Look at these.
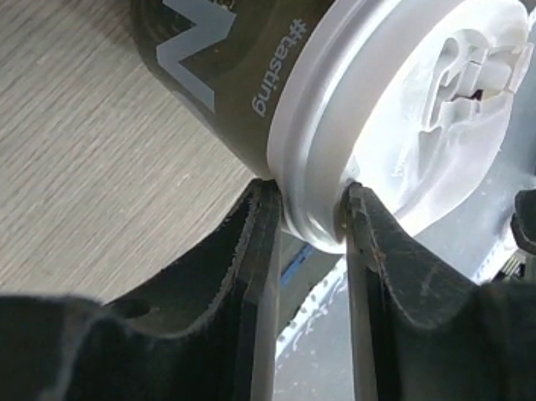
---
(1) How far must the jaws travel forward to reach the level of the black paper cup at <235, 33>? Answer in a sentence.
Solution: The fingertips would draw level with the black paper cup at <235, 33> after a forward move of 3 centimetres.
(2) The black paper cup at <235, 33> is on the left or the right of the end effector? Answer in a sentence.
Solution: For alignment with the black paper cup at <235, 33>, the direction of travel is left.
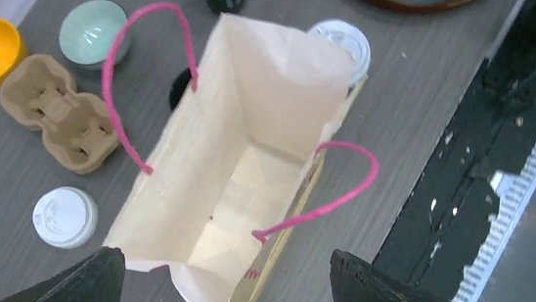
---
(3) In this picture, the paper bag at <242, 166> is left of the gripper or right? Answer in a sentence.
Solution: To reach the paper bag at <242, 166>, the hand has to go right.
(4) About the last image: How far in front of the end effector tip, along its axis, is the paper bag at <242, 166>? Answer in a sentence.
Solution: Ignoring sideways offset, the paper bag at <242, 166> is ahead of the fingertips along the approach axis by 31 centimetres.
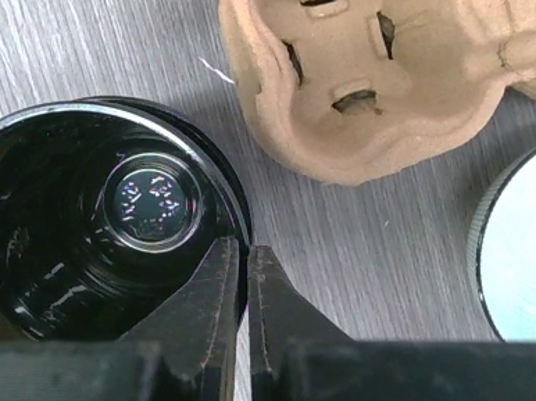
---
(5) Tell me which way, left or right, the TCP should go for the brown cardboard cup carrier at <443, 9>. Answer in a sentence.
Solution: Relative to the end effector, the brown cardboard cup carrier at <443, 9> falls on the right.
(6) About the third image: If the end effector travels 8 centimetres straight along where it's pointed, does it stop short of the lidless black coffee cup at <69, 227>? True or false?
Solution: false
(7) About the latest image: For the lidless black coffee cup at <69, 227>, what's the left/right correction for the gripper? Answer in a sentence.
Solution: The lateral move that lines the hand up with the lidless black coffee cup at <69, 227> is 6 centimetres to the left.
